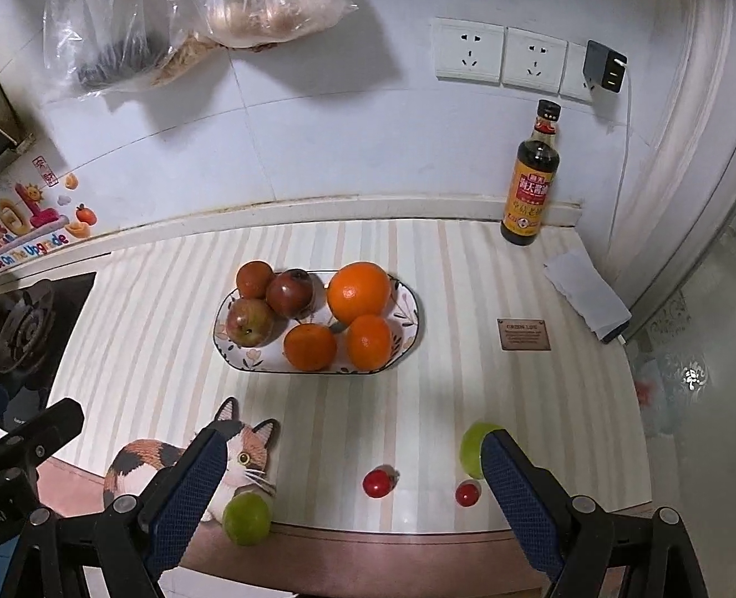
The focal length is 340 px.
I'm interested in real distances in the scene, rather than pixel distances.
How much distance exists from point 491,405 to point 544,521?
34.9 centimetres

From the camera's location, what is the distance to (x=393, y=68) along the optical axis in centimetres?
38.0

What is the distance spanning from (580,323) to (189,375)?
0.580m

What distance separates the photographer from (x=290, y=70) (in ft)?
1.245

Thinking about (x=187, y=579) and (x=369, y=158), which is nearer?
(x=369, y=158)

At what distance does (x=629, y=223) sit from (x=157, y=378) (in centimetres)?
77.8

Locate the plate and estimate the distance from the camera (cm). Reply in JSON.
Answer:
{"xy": [414, 333], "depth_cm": 41.8}

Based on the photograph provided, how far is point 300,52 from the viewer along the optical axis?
357 mm

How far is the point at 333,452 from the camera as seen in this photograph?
36.5 cm

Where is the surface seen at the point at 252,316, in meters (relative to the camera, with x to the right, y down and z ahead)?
(-0.143, 0.020, 0.407)

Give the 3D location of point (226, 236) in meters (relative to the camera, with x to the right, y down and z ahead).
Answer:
(-0.264, -0.123, 0.600)

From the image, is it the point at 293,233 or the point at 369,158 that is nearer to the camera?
the point at 369,158

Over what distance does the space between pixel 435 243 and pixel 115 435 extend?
0.588 metres

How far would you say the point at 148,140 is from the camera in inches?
17.30

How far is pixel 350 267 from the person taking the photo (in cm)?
42.3

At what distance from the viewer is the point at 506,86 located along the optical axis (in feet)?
1.254

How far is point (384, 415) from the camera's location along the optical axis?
15.28 inches

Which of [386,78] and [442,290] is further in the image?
[442,290]

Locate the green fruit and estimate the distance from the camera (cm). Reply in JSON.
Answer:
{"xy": [247, 517], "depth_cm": 28.5}
